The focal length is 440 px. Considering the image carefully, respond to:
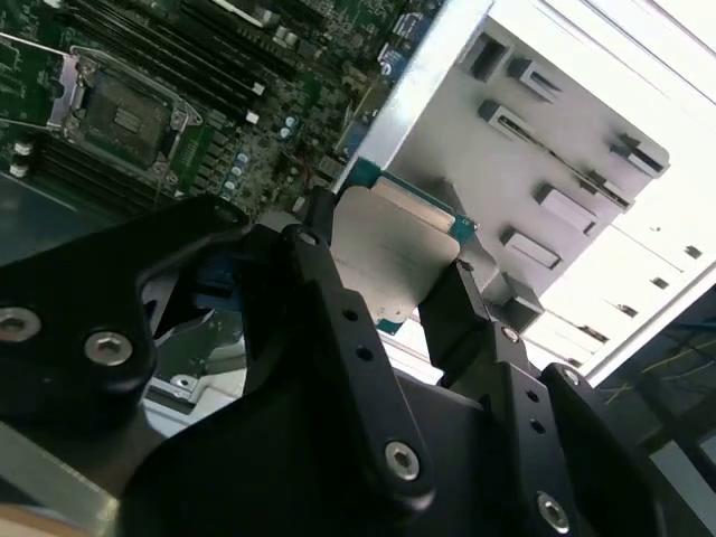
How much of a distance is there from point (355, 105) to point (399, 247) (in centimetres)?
14.5

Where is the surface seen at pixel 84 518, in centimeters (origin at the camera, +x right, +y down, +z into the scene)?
(-3.2, 3.0, 5.2)

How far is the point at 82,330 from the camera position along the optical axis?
61 mm

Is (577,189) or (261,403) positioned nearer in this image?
(261,403)

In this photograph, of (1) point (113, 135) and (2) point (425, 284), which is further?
(1) point (113, 135)

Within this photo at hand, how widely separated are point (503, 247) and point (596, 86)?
0.488 feet

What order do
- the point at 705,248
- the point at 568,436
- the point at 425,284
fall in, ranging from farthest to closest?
the point at 705,248 > the point at 425,284 > the point at 568,436

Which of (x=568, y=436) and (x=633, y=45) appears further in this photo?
(x=633, y=45)

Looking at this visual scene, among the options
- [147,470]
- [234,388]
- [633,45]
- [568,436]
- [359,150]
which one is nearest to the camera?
[147,470]

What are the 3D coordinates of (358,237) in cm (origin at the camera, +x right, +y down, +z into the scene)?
(0.1, -0.9, 14.0)

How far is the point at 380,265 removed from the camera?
145mm

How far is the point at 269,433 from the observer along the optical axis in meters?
0.065

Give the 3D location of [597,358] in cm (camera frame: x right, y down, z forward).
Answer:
(26.2, 10.0, 47.6)

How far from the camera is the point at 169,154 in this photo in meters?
0.358

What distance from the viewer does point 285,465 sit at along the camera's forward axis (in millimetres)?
62

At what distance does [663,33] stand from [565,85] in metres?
0.087

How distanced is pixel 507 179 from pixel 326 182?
154 millimetres

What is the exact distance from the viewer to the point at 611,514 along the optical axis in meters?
0.087

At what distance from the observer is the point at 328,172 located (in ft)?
1.150

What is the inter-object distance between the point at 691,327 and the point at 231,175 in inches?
61.26

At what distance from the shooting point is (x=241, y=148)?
0.358 metres

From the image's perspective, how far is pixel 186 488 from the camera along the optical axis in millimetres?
54

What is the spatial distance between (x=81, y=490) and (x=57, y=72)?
381mm
